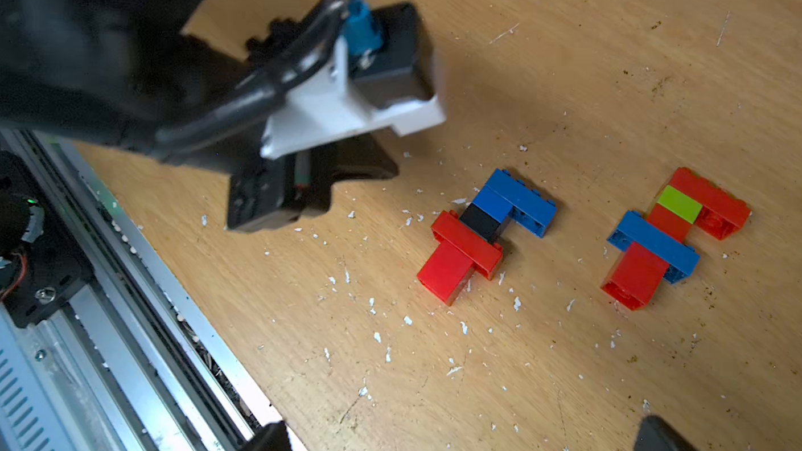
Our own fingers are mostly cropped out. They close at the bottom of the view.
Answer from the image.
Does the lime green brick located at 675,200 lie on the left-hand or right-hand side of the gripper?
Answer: right
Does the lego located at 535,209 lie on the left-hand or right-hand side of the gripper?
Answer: right
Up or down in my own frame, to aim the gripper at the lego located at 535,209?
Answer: down
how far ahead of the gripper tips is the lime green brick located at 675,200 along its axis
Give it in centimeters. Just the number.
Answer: 23.0
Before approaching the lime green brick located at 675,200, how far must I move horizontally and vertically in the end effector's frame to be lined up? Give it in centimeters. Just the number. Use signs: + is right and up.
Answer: (18.2, -3.9)
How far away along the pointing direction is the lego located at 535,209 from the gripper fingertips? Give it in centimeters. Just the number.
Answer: 23.4
